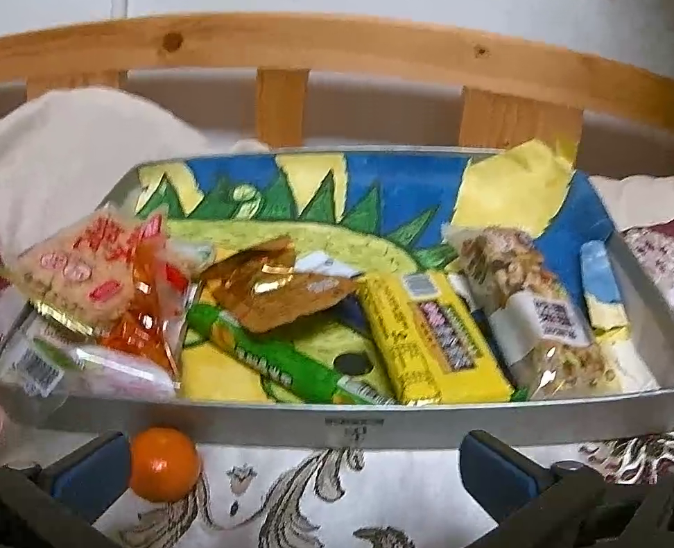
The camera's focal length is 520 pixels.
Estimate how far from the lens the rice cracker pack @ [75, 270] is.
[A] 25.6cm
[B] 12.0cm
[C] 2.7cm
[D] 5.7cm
[A] 25.6cm
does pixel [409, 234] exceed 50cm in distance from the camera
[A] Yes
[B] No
[B] No
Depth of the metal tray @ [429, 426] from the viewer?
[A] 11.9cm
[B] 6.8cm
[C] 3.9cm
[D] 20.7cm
[D] 20.7cm
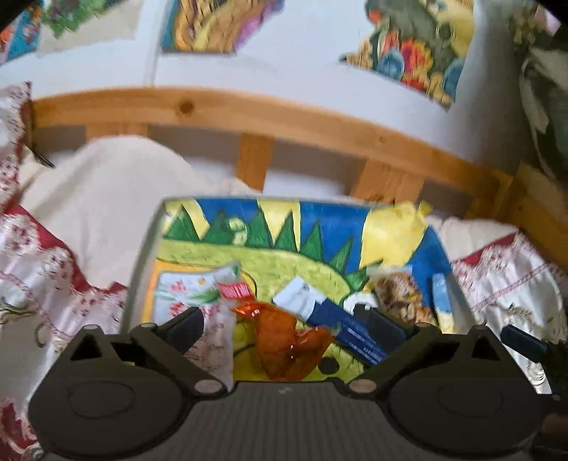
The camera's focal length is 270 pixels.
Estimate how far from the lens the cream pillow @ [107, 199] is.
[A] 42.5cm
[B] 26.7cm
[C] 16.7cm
[B] 26.7cm
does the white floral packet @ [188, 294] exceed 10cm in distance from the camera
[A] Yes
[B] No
[A] Yes
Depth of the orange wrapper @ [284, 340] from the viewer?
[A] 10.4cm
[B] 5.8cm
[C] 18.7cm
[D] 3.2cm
[C] 18.7cm
